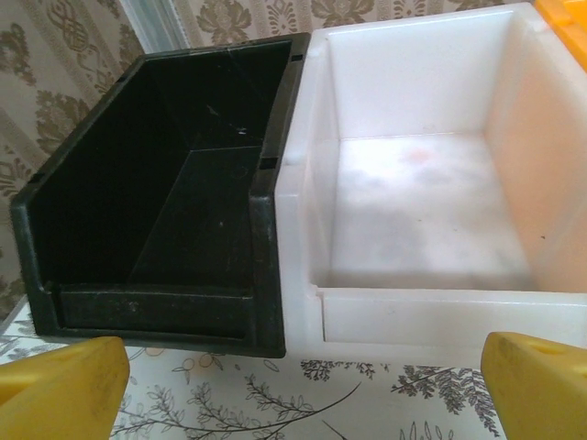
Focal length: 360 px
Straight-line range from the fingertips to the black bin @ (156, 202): 19 cm.
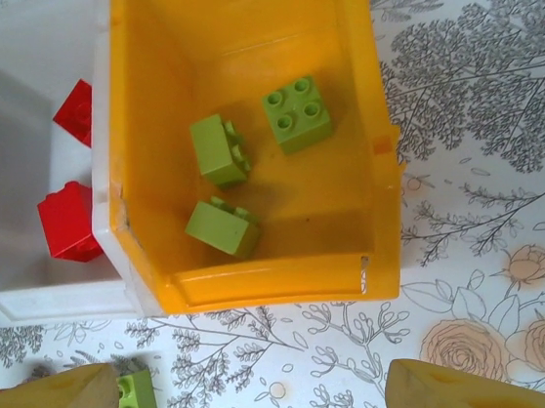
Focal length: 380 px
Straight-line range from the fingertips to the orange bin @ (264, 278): 9 cm.
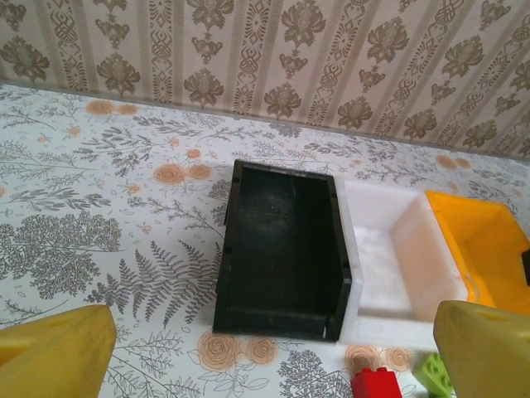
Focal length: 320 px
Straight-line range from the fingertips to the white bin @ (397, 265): 37 cm.
